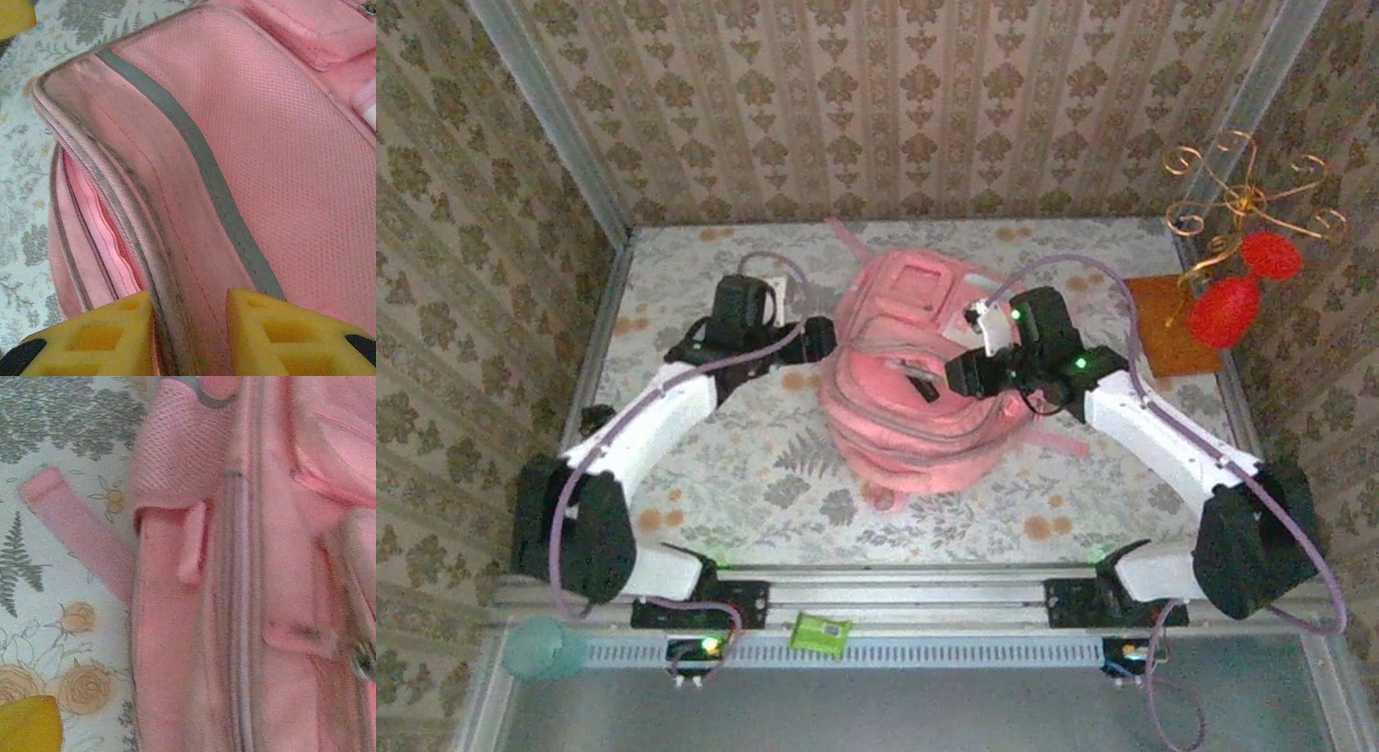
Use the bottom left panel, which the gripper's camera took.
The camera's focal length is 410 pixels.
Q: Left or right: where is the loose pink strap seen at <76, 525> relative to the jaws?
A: Left, I think.
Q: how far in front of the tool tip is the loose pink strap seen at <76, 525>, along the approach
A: 166 mm ahead.
